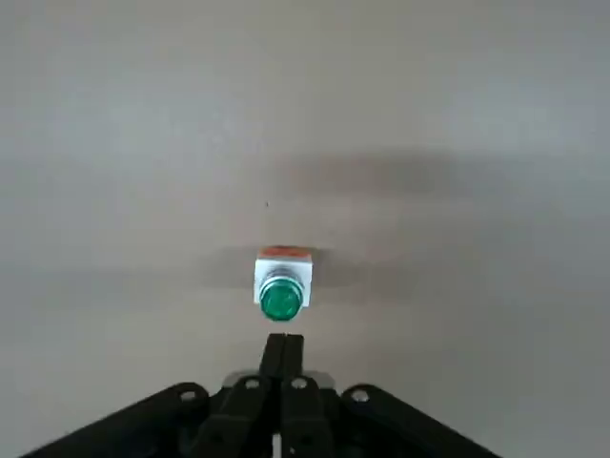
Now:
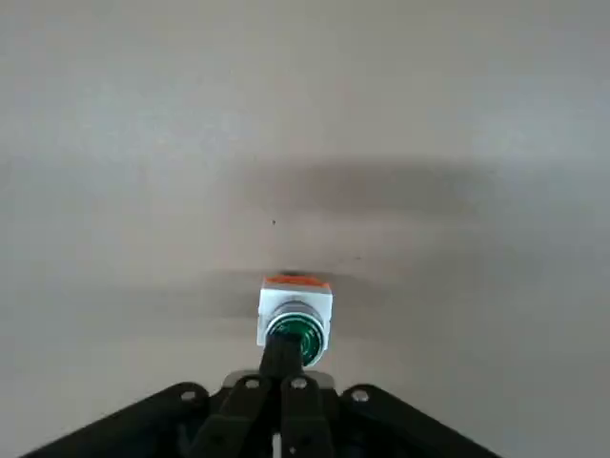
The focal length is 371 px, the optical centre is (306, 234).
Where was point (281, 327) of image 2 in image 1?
[270, 290]
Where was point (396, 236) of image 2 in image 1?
[368, 214]
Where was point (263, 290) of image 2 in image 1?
[258, 260]
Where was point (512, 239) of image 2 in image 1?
[466, 216]
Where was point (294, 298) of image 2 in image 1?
[281, 266]
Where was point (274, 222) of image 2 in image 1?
[266, 205]
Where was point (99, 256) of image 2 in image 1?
[122, 236]
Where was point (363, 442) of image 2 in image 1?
on the gripper
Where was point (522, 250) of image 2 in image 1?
[475, 225]
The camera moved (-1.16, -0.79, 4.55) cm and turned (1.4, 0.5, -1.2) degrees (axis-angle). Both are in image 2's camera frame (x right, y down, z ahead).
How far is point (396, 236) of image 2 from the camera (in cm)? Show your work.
Match in image 1: (368, 214)
Lens distortion: small
Without the rotation = (368, 214) rotated by (-1.4, -0.5, 1.2) degrees = (365, 224)
Disparity in x = 365 - 396 = -31 px
Pixels from centre = 365 - 306 = 59 px
Depth = (focal length * move right - pixels from centre * move ahead) / disparity = (371 * (-1.16) - 59 * 4.55) / (-31) = (-430.36 - 268.45) / (-31) = -698.81 / (-31) = 22.5 cm
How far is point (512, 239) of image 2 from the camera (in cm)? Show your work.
Match in image 1: (466, 216)
Lens distortion: small
Without the rotation = (466, 216) rotated by (-1.4, -0.5, 1.2) degrees = (462, 228)
Disparity in x = 462 - 512 = -50 px
Pixels from centre = 462 - 306 = 156 px
Depth = (focal length * move right - pixels from centre * move ahead) / disparity = (371 * (-1.16) - 156 * 4.55) / (-50) = (-430.36 - 709.8) / (-50) = -1140.16 / (-50) = 22.8 cm
